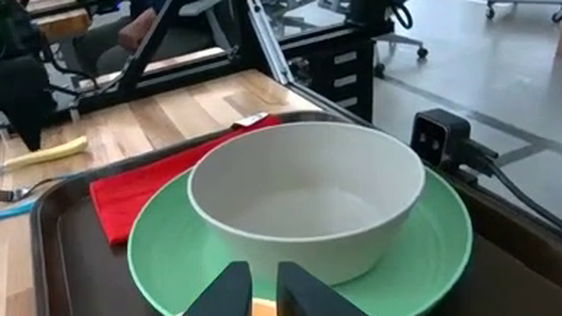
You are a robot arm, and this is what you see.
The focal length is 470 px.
Lining the jaws up with the brown tray @ (73, 302) requires a translation of 14 centimeters left and 15 centimeters down.
In the left-right direction, the red napkin @ (115, 194) is displaced from the claw by 13 centimeters left.
In the gripper's forward direction, the gap from the tips to the red napkin @ (115, 194) measures 37 centimeters.
For the fingers to line up with the green plate @ (441, 237), the hand should shift 15 centimeters right.
Centering the tool tip on the white bowl @ (307, 202) calls for a sideways translation of 6 centimeters right.
Measured along the approach axis, the fingertips are short of the white bowl @ (307, 202) by 30 centimeters.
